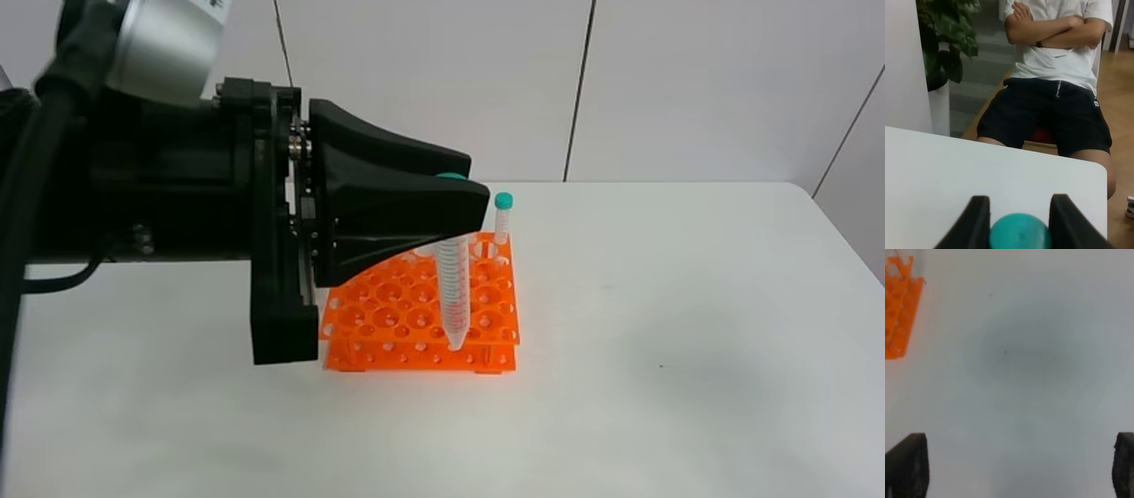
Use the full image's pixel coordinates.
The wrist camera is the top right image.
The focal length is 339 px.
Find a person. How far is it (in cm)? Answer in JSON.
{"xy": [1052, 84], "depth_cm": 110.4}
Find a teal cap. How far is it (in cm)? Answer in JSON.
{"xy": [1019, 242], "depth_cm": 10.8}
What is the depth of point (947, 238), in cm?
9.1
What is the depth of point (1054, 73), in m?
1.147
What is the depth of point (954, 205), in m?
0.567
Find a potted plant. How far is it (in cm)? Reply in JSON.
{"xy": [952, 64], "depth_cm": 144.8}
